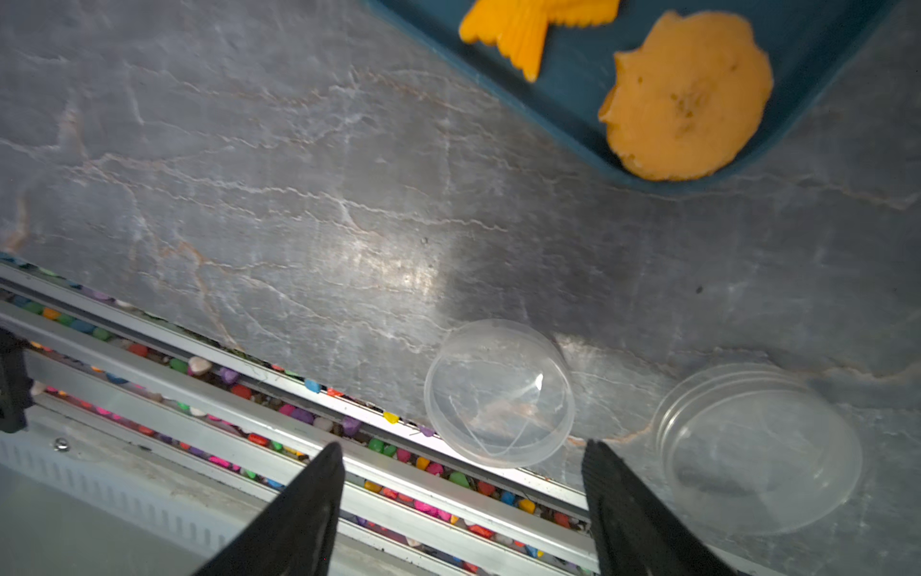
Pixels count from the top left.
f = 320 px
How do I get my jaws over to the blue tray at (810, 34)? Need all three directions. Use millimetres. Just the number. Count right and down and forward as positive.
(+100, -106, +52)
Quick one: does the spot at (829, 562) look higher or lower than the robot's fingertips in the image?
lower
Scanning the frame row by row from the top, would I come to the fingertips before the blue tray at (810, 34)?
no
